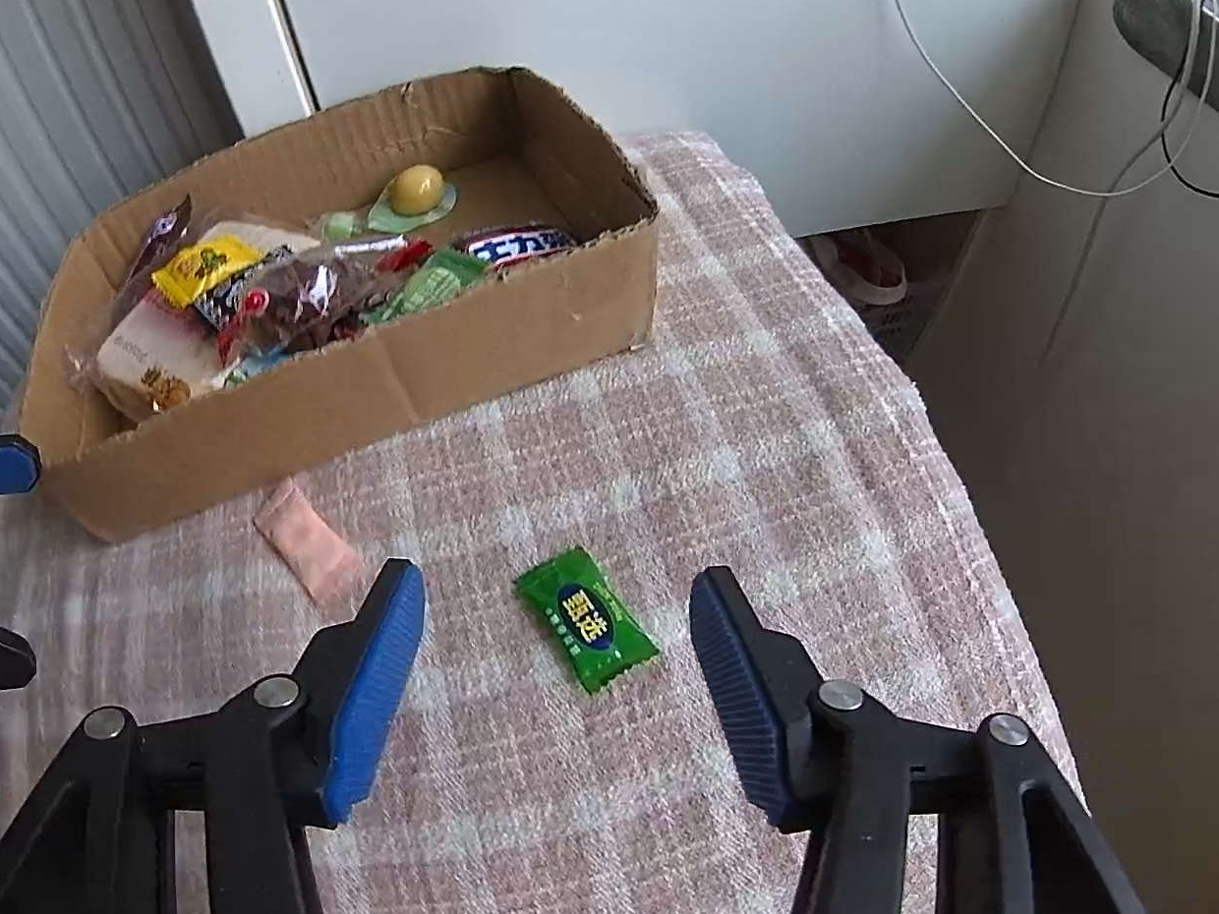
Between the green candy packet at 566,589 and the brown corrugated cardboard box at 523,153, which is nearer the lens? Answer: The green candy packet is nearer.
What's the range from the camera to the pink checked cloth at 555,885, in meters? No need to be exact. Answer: The depth is 0.14 m.
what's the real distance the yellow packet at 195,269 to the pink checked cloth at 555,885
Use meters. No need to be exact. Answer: About 0.26 m apart.
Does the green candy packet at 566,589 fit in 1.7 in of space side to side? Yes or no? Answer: Yes
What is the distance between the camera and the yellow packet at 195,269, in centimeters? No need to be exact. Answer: 21 cm, roughly.
